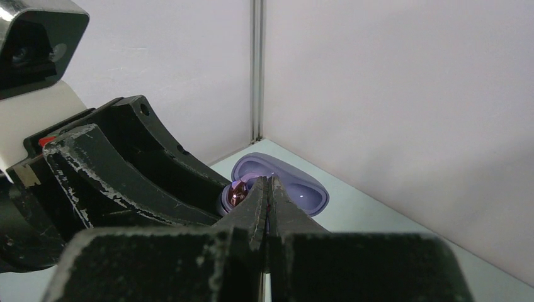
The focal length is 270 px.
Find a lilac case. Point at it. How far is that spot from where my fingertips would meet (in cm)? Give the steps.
Where the fingertips would meet: pixel (268, 183), depth ≈ 14.9 cm
Lilac case: pixel (258, 162), depth ≈ 16.2 cm
Forward = object depth - fingertip depth = 16.2 - 14.9 = 1.3 cm
Right of the fingertips ≈ -0.6 cm
Down from the fingertips ≈ -1.1 cm
Total distance = √(forward² + right² + down²) = √(1.3² + (-0.6)² + (-1.1)²) = 1.8 cm
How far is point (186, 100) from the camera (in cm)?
70.4
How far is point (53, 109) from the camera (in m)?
0.127
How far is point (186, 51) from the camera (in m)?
0.646
